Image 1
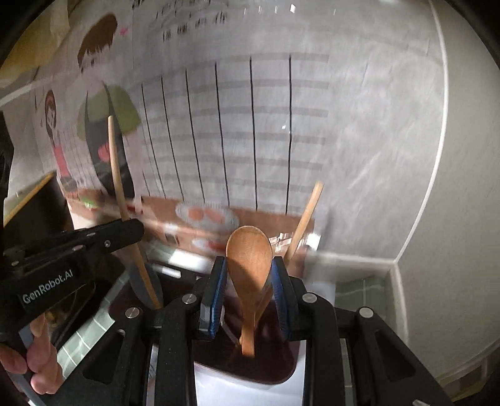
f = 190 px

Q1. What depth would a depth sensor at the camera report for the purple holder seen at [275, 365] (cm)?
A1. Around 11 cm.

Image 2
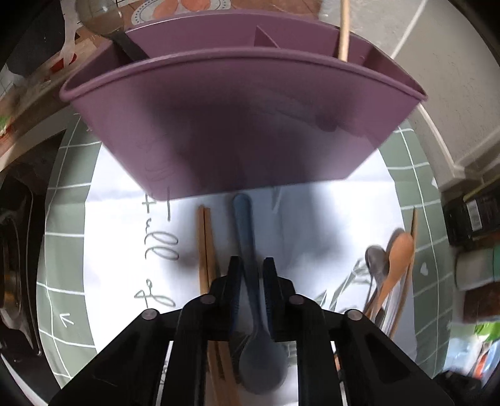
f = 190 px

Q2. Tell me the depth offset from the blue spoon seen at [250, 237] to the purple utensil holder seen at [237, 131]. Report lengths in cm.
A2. Depth difference is -5 cm.

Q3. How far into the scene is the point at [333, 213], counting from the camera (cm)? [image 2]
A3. Roughly 15 cm.

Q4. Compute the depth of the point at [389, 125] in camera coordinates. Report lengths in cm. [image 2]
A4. It's roughly 9 cm from the lens.

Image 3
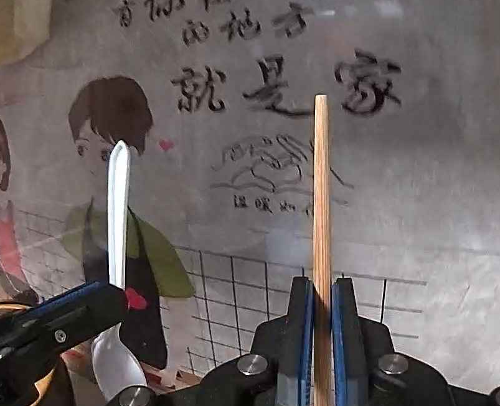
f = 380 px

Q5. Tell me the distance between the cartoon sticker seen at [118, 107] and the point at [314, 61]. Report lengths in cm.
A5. approx 25 cm

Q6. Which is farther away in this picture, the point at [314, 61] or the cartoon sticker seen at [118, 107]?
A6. That would be the cartoon sticker seen at [118, 107].

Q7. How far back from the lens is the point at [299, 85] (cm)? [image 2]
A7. Looks like 6 cm.

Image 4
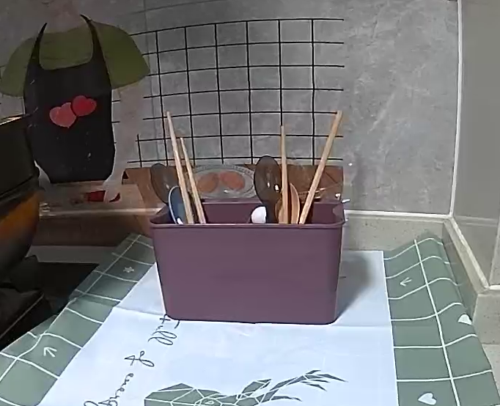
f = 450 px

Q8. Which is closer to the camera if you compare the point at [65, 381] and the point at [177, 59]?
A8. The point at [65, 381], it seems.

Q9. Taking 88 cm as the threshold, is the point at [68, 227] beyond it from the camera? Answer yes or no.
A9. no

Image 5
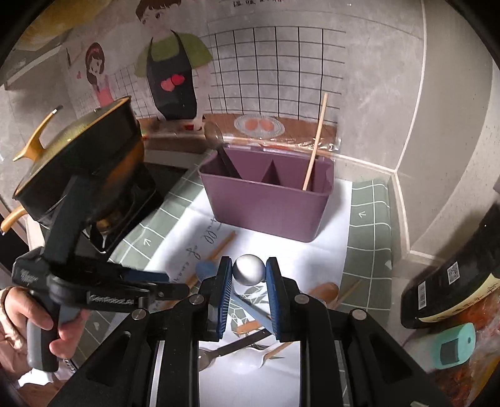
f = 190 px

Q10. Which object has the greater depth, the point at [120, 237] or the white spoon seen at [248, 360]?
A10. The point at [120, 237] sits farther back.

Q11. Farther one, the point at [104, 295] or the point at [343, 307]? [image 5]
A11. I'd go with the point at [343, 307].

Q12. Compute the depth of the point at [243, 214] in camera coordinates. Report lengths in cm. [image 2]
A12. Maybe 14 cm.

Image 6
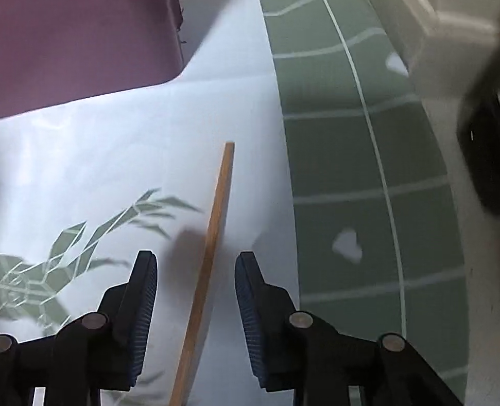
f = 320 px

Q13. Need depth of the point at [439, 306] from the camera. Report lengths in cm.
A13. Maybe 13 cm.

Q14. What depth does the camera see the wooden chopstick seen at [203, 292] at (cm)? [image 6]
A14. It's roughly 14 cm from the lens.

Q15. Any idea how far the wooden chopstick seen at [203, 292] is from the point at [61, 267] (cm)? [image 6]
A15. Estimated: 8 cm.

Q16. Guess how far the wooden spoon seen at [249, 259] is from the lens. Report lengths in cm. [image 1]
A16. Roughly 12 cm from the viewpoint.

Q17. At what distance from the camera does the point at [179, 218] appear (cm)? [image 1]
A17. Maybe 33 cm.

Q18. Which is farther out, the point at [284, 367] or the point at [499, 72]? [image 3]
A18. I think the point at [499, 72].

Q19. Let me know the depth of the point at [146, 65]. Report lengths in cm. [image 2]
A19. The camera is 4 cm from the point at [146, 65].

